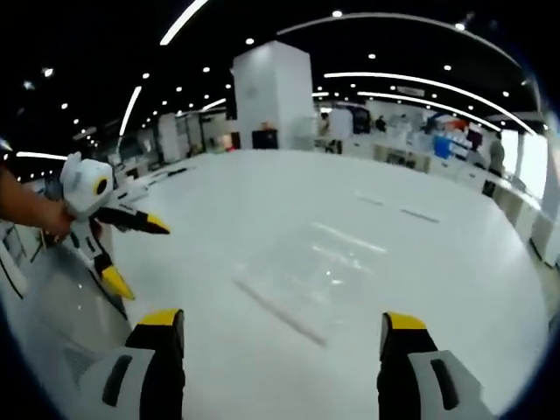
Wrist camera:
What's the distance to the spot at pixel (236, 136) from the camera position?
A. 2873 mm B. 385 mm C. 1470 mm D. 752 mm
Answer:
A. 2873 mm
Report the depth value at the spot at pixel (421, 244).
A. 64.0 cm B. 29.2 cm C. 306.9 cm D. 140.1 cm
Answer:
B. 29.2 cm
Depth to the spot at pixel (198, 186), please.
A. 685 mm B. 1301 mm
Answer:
A. 685 mm
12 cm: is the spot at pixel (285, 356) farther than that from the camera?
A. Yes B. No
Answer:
A. Yes
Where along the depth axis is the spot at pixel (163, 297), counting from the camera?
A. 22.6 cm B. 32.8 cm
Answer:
A. 22.6 cm
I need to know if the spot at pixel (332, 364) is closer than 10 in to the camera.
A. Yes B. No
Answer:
A. Yes
